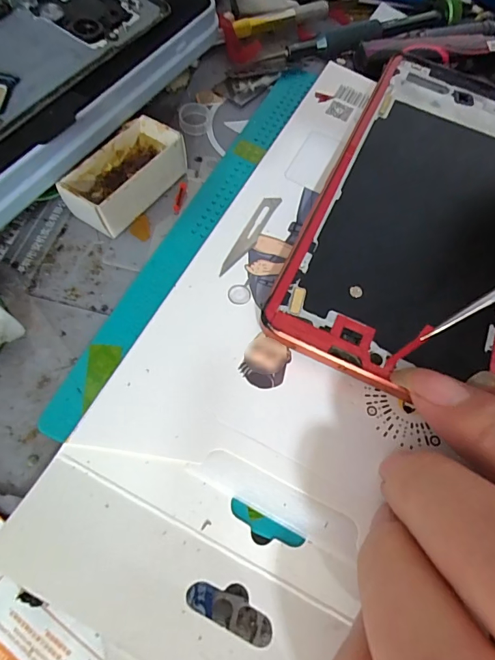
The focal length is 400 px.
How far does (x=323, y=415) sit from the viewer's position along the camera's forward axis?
0.120 metres

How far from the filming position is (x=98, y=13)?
165mm

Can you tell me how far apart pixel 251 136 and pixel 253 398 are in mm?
119

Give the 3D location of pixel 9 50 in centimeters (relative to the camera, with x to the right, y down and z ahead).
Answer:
(-9.0, -10.6, 15.0)

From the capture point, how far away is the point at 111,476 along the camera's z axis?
11.0cm

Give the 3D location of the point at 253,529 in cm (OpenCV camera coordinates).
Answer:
(0.2, 5.4, 10.7)

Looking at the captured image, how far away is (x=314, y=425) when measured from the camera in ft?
0.389

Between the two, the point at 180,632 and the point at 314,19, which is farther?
the point at 314,19

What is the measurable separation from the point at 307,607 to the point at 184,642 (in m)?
0.031

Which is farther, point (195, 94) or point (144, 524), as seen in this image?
point (195, 94)

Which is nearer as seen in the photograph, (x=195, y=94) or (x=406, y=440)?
(x=406, y=440)

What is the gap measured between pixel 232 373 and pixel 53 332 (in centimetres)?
6.4

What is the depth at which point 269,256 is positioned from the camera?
143 millimetres

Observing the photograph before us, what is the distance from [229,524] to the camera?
107 mm

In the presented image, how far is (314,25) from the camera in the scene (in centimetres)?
21.7

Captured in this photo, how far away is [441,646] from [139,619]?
0.064 metres

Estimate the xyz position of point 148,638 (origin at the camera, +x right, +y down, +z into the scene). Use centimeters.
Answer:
(-2.2, 6.8, 8.7)

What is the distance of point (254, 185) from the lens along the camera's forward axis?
0.511ft

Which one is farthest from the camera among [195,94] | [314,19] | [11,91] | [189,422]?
[314,19]

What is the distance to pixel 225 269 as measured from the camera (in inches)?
5.48

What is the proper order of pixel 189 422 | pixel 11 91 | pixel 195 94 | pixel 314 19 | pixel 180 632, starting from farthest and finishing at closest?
1. pixel 314 19
2. pixel 195 94
3. pixel 11 91
4. pixel 189 422
5. pixel 180 632

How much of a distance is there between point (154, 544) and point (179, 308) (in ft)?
0.228

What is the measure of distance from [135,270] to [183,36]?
0.321ft
